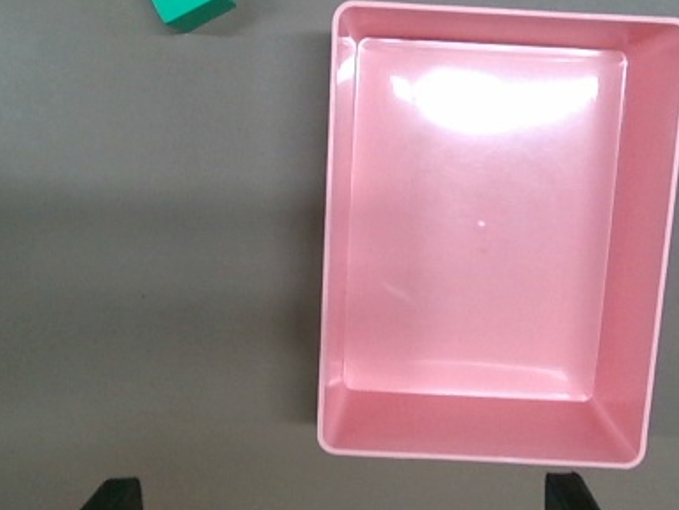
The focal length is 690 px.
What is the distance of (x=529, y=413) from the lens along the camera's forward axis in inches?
22.11

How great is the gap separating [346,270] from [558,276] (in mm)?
178

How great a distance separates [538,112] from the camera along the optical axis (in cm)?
53.8

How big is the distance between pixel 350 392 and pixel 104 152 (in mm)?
288

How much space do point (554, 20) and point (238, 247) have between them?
0.307 meters

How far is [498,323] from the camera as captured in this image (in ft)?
1.889

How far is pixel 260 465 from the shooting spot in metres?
0.621

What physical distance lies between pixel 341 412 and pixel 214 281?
15.4 cm

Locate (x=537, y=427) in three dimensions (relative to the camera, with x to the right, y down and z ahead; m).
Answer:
(0.159, 0.138, 0.540)

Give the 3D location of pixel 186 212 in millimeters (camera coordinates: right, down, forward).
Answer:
(-127, -36, 582)

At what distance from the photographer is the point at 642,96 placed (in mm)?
497

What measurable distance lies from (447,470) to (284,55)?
1.256 ft

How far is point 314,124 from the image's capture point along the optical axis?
0.558m

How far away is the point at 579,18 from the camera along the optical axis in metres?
0.436

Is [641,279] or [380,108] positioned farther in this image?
[380,108]

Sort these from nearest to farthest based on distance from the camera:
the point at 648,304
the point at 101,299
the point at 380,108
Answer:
1. the point at 648,304
2. the point at 380,108
3. the point at 101,299

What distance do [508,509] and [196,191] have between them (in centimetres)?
39.2

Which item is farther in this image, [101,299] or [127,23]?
[101,299]

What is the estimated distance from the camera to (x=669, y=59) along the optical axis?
0.455 meters

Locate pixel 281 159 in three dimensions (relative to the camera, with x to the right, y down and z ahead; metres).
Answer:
(-0.047, -0.079, 0.566)

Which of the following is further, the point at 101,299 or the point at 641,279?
the point at 101,299

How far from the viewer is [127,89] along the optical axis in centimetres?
56.6

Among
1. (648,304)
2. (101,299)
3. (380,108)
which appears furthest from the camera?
(101,299)
